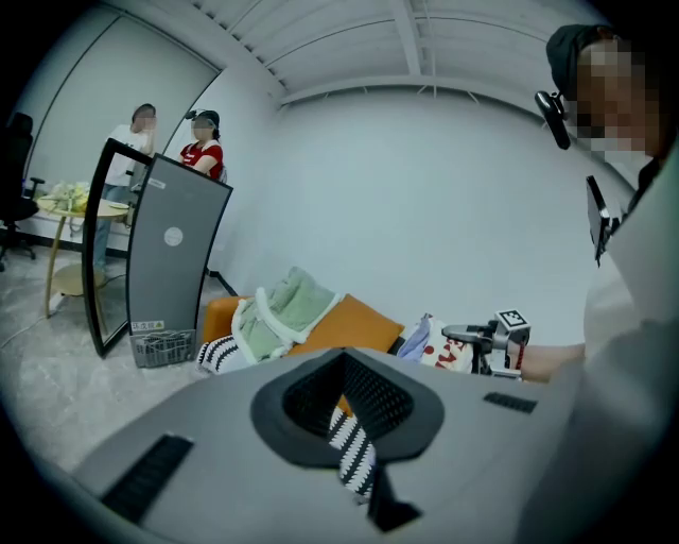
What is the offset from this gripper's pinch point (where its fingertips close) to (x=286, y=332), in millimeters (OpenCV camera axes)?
(-213, 214, 540)

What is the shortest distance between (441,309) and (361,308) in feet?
1.411

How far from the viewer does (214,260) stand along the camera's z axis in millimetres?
1531

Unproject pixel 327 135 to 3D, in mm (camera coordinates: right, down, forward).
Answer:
(-61, -1103, 1093)

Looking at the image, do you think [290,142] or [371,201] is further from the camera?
[290,142]

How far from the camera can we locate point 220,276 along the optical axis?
1472mm

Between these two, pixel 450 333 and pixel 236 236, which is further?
pixel 236 236

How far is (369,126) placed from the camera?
3.132 ft

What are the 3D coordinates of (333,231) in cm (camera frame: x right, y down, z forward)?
(-0.7, -24.8, 101.2)

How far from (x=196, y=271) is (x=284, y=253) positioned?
0.638m

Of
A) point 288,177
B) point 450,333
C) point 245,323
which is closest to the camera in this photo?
point 450,333

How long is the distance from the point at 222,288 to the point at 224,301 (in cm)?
103.7

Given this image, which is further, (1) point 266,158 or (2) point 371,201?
(1) point 266,158

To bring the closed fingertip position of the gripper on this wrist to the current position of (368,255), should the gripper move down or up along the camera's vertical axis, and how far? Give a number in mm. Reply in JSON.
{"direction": "up", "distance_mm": 136}

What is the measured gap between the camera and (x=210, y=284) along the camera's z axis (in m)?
1.373

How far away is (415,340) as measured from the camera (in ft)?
0.939

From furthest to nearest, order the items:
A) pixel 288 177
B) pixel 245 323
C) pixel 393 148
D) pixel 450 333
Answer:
pixel 288 177
pixel 393 148
pixel 245 323
pixel 450 333

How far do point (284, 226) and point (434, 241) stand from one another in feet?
3.313

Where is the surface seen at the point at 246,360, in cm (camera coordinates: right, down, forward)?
(-33.8, 35.0, 52.5)

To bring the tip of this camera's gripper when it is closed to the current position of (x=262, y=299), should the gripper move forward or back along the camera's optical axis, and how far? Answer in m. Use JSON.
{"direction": "forward", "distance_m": 0.566}

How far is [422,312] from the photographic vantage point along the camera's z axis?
774mm

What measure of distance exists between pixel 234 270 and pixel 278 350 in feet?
3.585

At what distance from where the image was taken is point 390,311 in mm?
840

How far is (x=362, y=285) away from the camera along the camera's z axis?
0.915 meters

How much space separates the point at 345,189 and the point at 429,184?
523 mm

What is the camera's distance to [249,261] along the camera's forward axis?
4.250ft

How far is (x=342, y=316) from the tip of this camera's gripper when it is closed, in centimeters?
66.3
